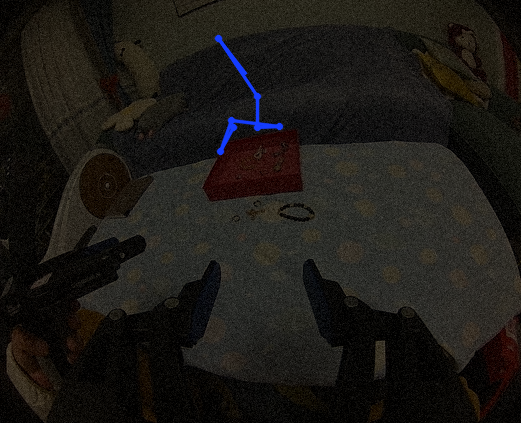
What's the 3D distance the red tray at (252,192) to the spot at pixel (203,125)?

800 mm.

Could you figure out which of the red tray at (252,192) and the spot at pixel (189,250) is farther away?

The red tray at (252,192).

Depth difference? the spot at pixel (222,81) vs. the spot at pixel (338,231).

873 mm.

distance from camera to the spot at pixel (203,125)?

1053 mm.

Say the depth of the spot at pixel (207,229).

443 mm.

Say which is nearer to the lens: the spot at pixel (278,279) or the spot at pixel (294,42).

The spot at pixel (278,279).

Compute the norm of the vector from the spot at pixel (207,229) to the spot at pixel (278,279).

208 mm.

